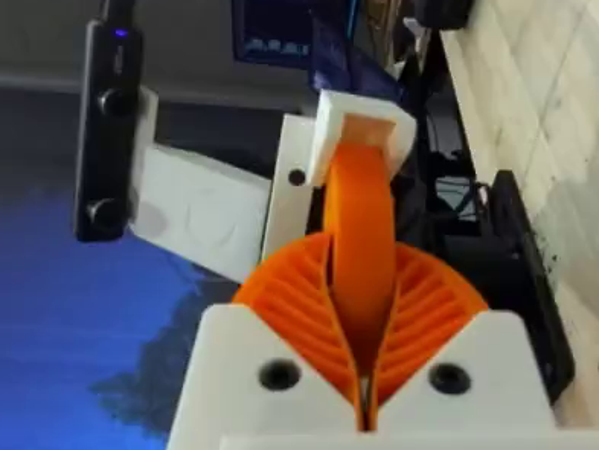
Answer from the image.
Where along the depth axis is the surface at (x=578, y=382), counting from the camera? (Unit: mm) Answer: The surface at (x=578, y=382) sits about 333mm away.
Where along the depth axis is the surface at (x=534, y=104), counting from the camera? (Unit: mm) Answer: The surface at (x=534, y=104) sits about 431mm away.
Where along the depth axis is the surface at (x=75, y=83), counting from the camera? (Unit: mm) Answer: The surface at (x=75, y=83) sits about 2691mm away.
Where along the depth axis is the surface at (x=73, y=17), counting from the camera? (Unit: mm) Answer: The surface at (x=73, y=17) sits about 2444mm away.
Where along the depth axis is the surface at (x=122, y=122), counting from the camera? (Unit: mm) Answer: The surface at (x=122, y=122) sits about 309mm away.
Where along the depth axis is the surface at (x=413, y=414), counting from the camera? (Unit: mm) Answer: The surface at (x=413, y=414) sits about 103mm away.
